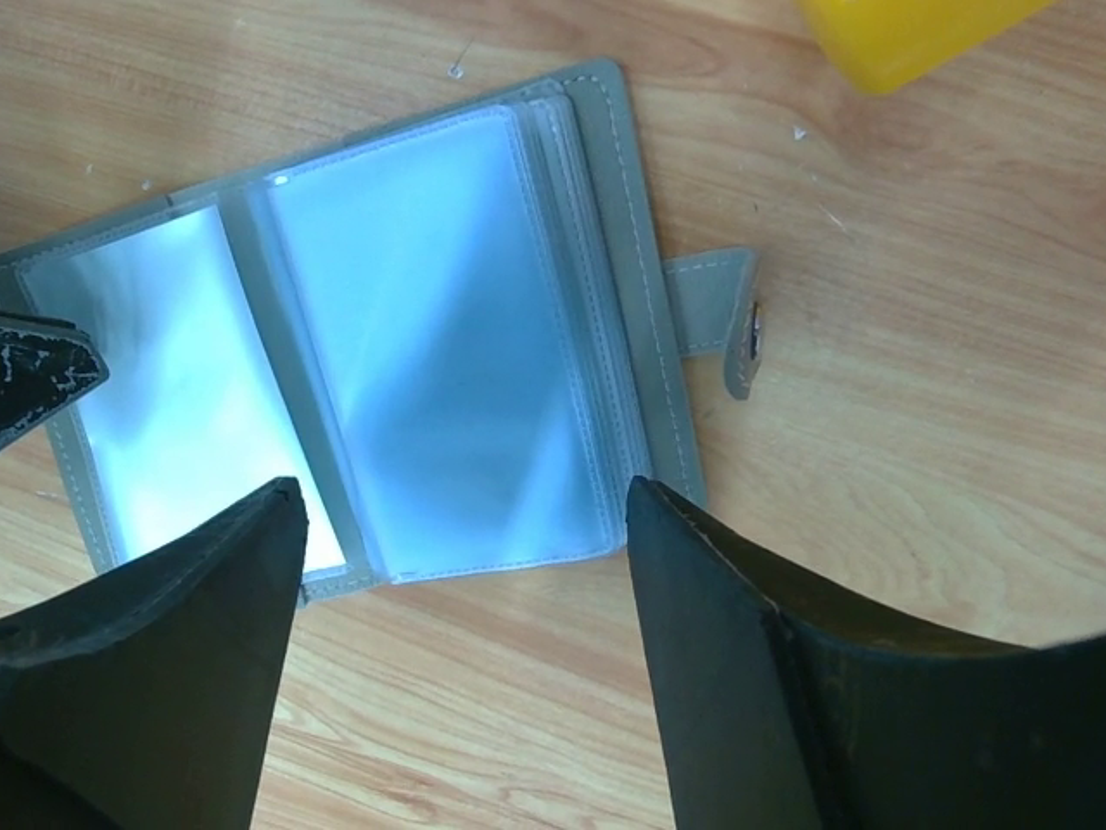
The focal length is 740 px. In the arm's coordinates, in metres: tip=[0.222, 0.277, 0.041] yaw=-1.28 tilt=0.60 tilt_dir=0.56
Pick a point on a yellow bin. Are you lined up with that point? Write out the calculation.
Yellow bin: pixel (890, 38)
Where the gripper would land if lowered straight down: (451, 469)
Offset right in the image: about 0.072 m
Offset up in the image: about 0.080 m
Image right, in the arm's axes = (cos(yaw), sin(yaw)) = (cos(-1.28), sin(-1.28)) = (0.287, -0.958)
Image up, in the arm's axes = (-sin(yaw), cos(yaw)) = (0.958, 0.287)
Move = offset right * image right + offset up * image up = 0.072 * (0.287, -0.958) + 0.080 * (0.958, 0.287) = (0.097, -0.046) m
Target = tip + move = (0.222, 0.277) + (0.097, -0.046) = (0.319, 0.231) m
Distance to move = sqrt(0.097^2 + (-0.046)^2) = 0.107 m
Lined up (within 0.02 m)? 0.107 >= 0.02, so no
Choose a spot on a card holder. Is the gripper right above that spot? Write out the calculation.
Card holder: pixel (372, 315)
Where the gripper would land if lowered straight down: (451, 469)
Offset right in the image: about -0.016 m
Offset up in the image: about 0.034 m
Image right, in the arm's axes = (cos(yaw), sin(yaw)) = (cos(-1.28), sin(-1.28)) = (0.287, -0.958)
Image up, in the arm's axes = (-sin(yaw), cos(yaw)) = (0.958, 0.287)
Move = offset right * image right + offset up * image up = -0.016 * (0.287, -0.958) + 0.034 * (0.958, 0.287) = (0.028, 0.025) m
Target = tip + move = (0.222, 0.277) + (0.028, 0.025) = (0.250, 0.302) m
Distance to move = sqrt(0.028^2 + 0.025^2) = 0.038 m
Lined up (within 0.02 m)? 0.038 >= 0.02, so no
